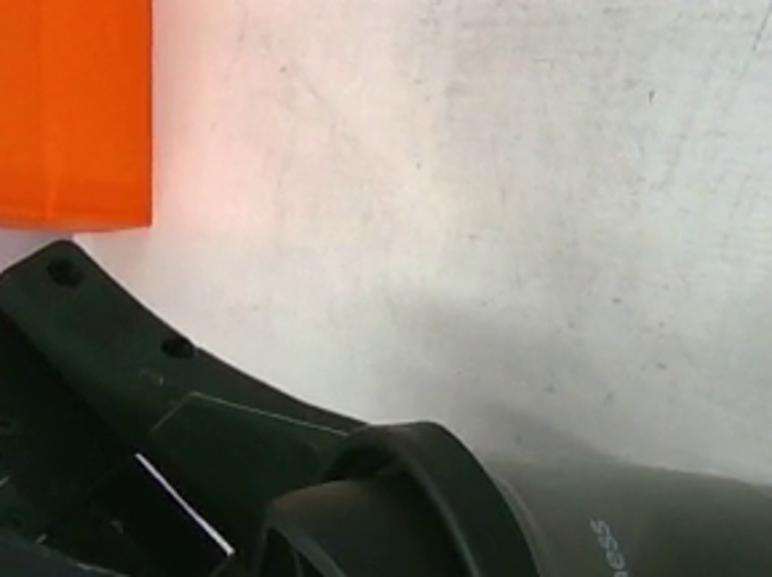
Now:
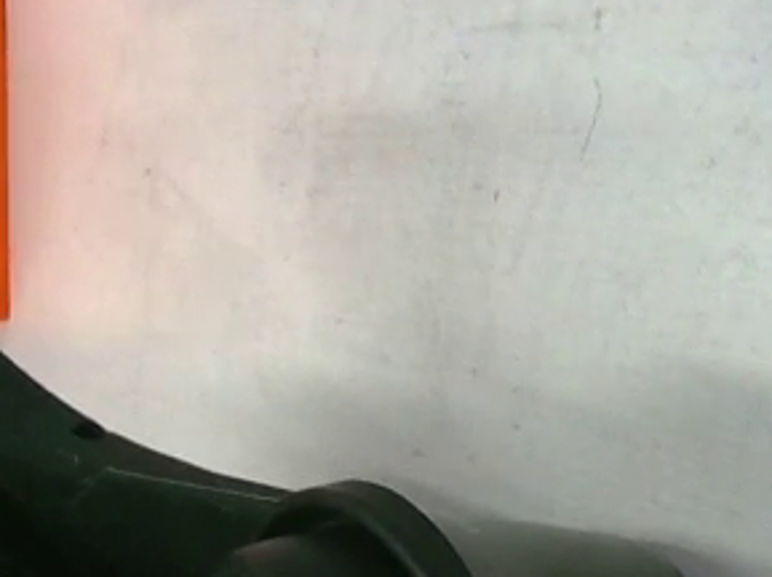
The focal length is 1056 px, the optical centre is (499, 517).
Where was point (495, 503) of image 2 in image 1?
[632, 451]
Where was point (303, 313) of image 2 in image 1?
[435, 227]
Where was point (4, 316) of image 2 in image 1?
[146, 222]
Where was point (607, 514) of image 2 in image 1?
[760, 474]
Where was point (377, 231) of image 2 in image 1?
[517, 135]
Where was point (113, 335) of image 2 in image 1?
[247, 244]
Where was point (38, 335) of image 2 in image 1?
[176, 242]
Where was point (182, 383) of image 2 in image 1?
[312, 298]
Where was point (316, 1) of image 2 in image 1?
out of view
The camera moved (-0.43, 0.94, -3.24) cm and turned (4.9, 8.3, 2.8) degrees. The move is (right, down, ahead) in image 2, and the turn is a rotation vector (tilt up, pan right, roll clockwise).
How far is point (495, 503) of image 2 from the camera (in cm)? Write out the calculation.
In image 1: (632, 451)
Lens distortion: small
With the camera's turn undone = (632, 451) rotated by (-4.9, -8.3, -2.8) degrees = (477, 539)
Parallax in y = 539 - 503 = 36 px
Pixels from centre = 539 - 517 = 22 px
Depth = (focal length * move down - pixels from centre * move ahead) / parallax = (1056 * 0.94 - 22 * (-3.24)) / 36 = (992.64 - (-71.28)) / 36 = 1063.92 / 36 = 29.6 cm
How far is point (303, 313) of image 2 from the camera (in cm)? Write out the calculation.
In image 1: (435, 227)
Lens distortion: small
With the camera's turn undone = (435, 227) rotated by (-4.9, -8.3, -2.8) degrees = (270, 325)
Parallax in x = 270 - 303 = -33 px
Pixels from centre = 270 - 499 = -229 px
Depth = (focal length * move right - pixels from centre * move ahead) / parallax = (1056 * (-0.43) - (-229) * (-3.24)) / (-33) = (-454.08 - 741.96) / (-33) = -1196.04 / (-33) = 36.2 cm
